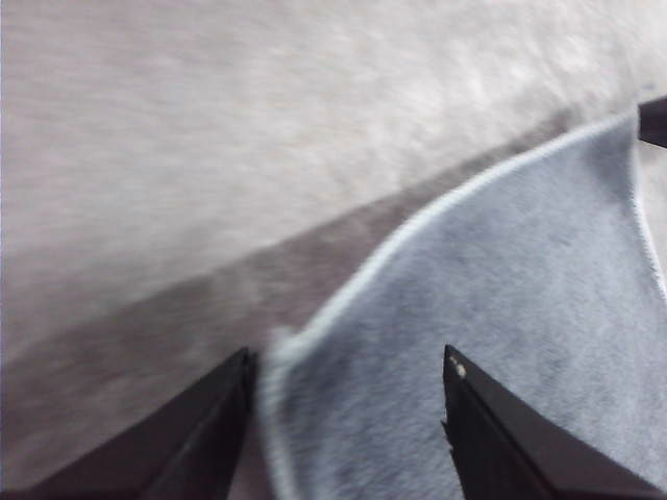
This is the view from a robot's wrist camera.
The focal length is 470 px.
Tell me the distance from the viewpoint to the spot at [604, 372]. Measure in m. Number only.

0.219

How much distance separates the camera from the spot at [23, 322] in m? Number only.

0.103

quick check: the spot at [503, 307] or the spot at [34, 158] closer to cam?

spot at [34, 158]

